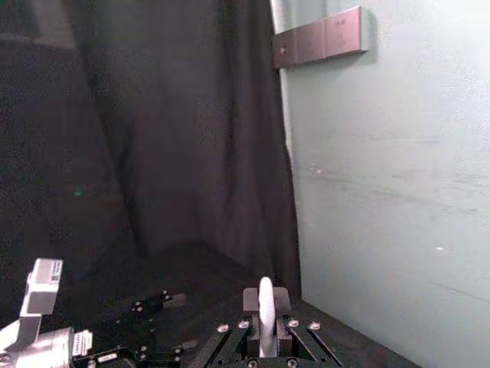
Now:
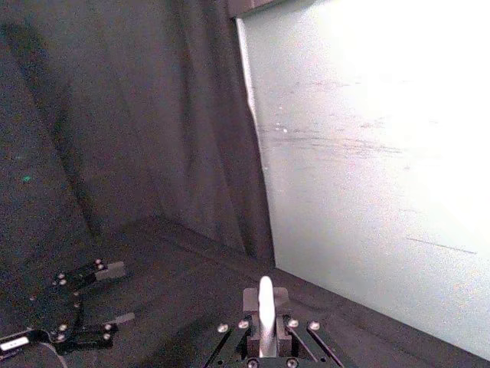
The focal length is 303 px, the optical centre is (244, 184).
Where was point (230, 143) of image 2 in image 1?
[266, 178]
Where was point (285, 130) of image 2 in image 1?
[318, 171]
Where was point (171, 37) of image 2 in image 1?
[222, 84]
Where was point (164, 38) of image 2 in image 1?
[216, 85]
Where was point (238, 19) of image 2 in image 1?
[282, 70]
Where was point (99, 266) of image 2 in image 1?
[166, 296]
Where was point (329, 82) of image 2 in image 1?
[363, 133]
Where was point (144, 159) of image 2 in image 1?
[189, 189]
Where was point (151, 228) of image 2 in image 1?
[192, 252]
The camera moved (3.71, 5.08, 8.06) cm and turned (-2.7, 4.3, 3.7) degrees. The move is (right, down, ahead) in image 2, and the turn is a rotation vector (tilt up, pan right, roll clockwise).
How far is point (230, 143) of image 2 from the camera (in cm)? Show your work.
Match in image 1: (266, 178)
Lens distortion: small
With the camera's turn undone = (266, 178) rotated by (2.7, -4.3, -3.7) degrees = (242, 163)
Disparity in y = 163 - 143 = 20 px
Pixels from centre = 163 - 184 = -21 px
Depth = (focal length * move down - pixels from centre * move ahead) / disparity = (303 * 5.08 - (-21) * 8.06) / 20 = (1539.24 - (-169.26)) / 20 = 1708.5 / 20 = 85.4 cm
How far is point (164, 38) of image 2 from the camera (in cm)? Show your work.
Match in image 1: (216, 85)
Lens distortion: small
With the camera's turn undone = (216, 85) rotated by (2.7, -4.3, -3.7) degrees = (185, 71)
Disparity in y = 71 - 38 = 33 px
Pixels from centre = 71 - 184 = -113 px
Depth = (focal length * move down - pixels from centre * move ahead) / disparity = (303 * 5.08 - (-113) * 8.06) / 33 = (1539.24 - (-910.78)) / 33 = 2450.02 / 33 = 74.2 cm
